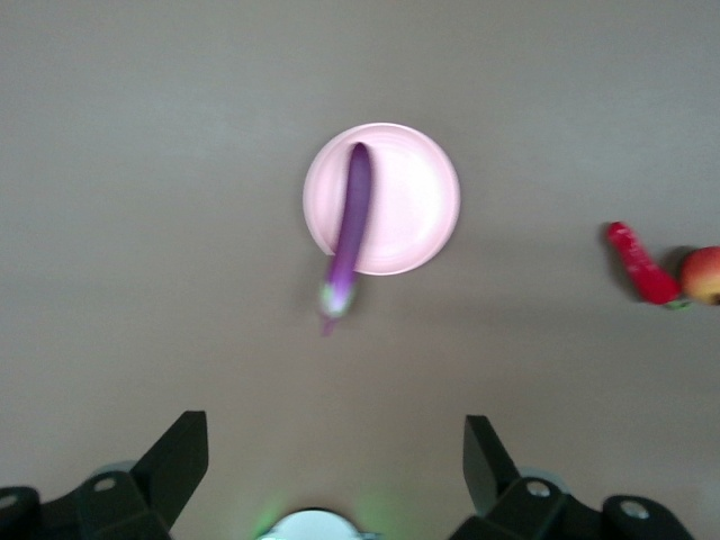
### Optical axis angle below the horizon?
78°.

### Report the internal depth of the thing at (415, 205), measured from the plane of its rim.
19mm.

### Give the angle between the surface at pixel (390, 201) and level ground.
1°.

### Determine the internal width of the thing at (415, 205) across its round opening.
188mm.

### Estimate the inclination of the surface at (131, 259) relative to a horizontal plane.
0°.

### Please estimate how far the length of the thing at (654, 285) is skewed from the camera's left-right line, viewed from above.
45°.

